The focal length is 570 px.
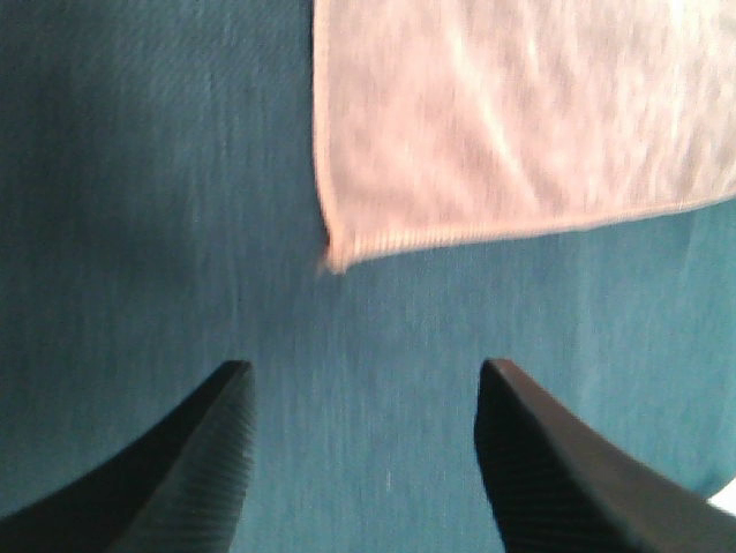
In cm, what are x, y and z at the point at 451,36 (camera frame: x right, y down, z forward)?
(3.0, -8.6, 20.2)

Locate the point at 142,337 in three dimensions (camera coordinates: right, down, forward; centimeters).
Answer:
(-6.0, 1.6, 15.3)

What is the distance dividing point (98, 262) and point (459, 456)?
0.531 feet

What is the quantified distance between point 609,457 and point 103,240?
123mm

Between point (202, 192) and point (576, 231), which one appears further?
point (576, 231)

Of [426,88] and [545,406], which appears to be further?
[426,88]

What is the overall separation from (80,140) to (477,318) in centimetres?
15.7

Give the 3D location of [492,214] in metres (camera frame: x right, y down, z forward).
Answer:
(0.050, -0.025, 0.229)

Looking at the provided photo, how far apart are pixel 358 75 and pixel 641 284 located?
0.210m

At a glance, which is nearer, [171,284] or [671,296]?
[171,284]

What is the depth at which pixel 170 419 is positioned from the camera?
9.2 centimetres

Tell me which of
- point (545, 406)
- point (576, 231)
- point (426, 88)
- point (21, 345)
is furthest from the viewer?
point (576, 231)

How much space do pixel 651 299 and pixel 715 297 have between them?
0.084m

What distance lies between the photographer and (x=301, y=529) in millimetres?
195

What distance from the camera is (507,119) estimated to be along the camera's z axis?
22.6cm

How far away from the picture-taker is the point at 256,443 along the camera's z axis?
17.9 centimetres

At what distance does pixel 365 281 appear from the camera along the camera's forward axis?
0.196 metres

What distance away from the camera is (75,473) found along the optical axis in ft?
0.487

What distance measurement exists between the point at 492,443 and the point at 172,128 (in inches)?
4.35

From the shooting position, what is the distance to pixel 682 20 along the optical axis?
29.5 cm

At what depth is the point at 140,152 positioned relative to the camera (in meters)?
0.146

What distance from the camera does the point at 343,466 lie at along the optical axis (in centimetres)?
20.2

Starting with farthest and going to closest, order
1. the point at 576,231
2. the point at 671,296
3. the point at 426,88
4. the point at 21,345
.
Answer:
the point at 671,296 > the point at 576,231 > the point at 426,88 > the point at 21,345
